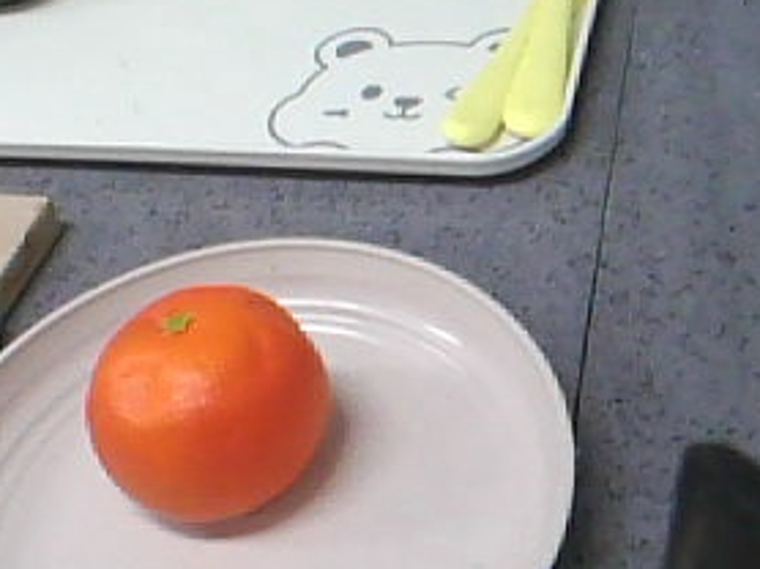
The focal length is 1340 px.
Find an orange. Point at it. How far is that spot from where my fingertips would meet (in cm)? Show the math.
Where the fingertips would meet: pixel (318, 562), depth ≈ 11.7 cm
Orange: pixel (211, 381), depth ≈ 37.3 cm
Forward = object depth − fingertip depth = 37.3 − 11.7 = 25.6 cm
Right of the fingertips ≈ -2.3 cm
Down from the fingertips ≈ 2.0 cm
Straight-line distance = √(forward² + right² + down²) = √(25.6² + (-2.3)² + 2.0²) = 25.8 cm
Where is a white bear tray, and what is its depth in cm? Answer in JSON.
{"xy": [307, 20], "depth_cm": 62.9}
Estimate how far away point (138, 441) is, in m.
0.376
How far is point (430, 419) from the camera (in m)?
0.413
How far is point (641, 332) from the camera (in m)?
0.435
